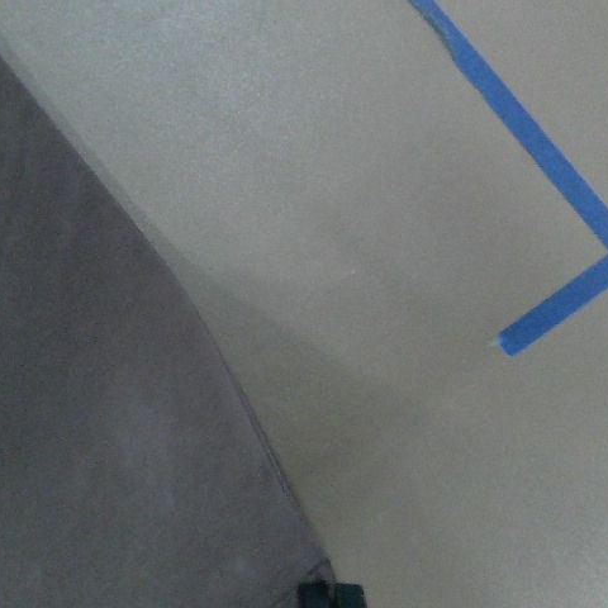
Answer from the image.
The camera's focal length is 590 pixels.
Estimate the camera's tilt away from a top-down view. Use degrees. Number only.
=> 7
